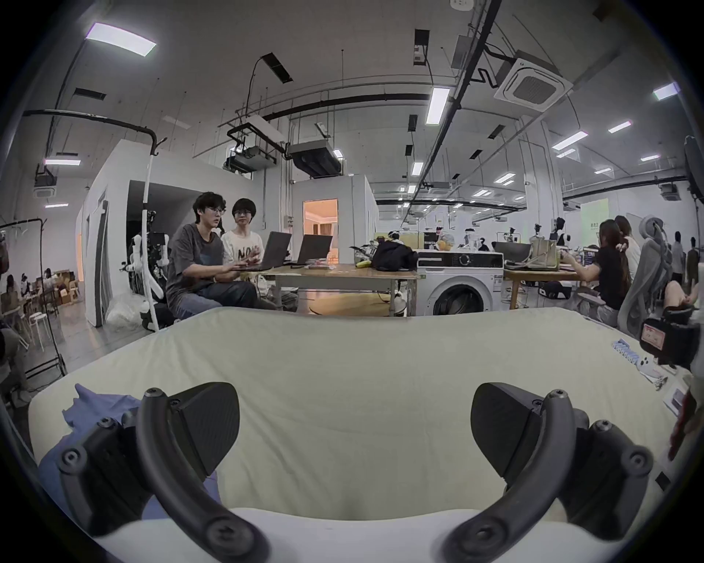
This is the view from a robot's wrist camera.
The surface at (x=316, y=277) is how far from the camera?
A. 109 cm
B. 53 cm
A.

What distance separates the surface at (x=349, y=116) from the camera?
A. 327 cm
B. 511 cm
B.

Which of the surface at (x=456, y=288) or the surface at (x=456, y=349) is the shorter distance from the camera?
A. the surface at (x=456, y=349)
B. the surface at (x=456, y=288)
A.

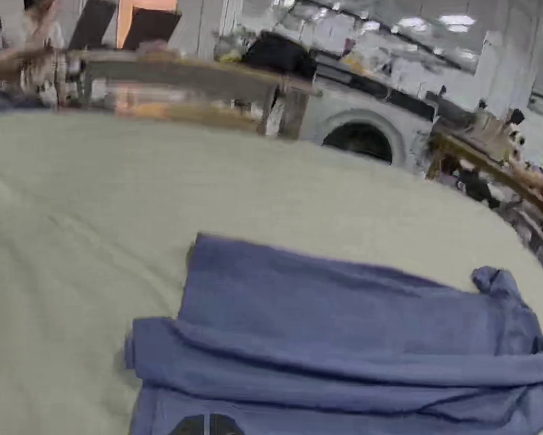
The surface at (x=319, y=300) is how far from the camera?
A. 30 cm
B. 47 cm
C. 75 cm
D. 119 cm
A.

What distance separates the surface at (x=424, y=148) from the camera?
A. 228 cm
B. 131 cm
B.

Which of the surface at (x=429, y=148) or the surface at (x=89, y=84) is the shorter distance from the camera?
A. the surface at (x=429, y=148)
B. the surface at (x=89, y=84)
B.

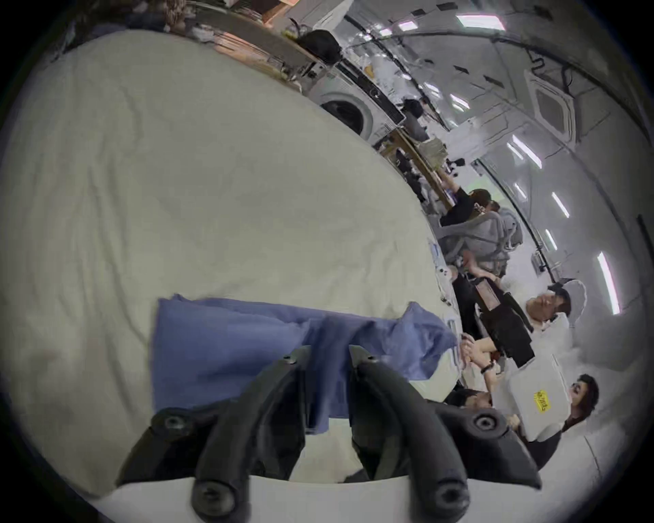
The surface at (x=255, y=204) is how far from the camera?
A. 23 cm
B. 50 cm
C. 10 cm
A.

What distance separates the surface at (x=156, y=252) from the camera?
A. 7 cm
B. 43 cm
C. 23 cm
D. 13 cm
D.

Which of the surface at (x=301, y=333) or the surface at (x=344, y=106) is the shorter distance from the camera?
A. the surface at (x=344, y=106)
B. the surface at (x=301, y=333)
B.

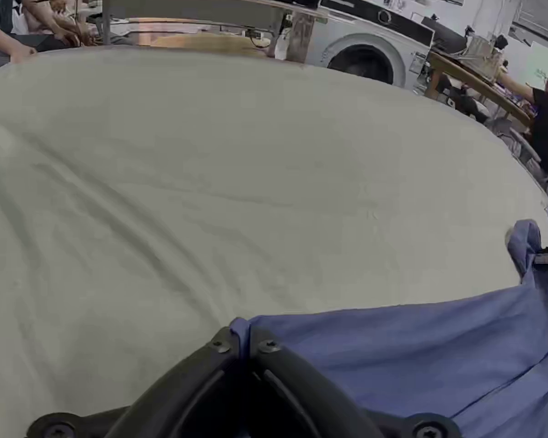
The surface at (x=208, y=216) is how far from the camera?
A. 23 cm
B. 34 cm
A.

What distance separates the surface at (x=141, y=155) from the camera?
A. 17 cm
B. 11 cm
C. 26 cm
C.

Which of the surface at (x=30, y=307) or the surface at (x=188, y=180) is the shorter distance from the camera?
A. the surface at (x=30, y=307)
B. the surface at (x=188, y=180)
A.

